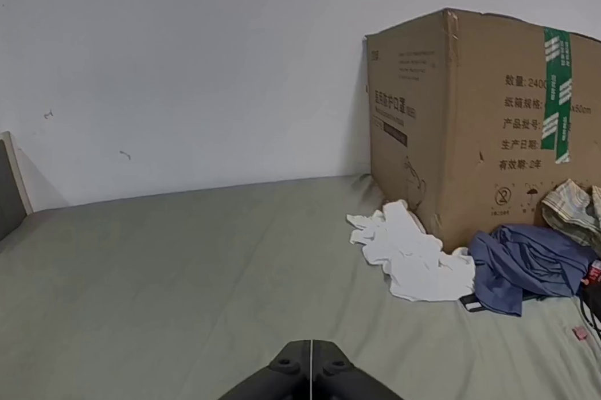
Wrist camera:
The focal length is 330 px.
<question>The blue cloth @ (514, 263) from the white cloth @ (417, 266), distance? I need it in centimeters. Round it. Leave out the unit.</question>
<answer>19</answer>
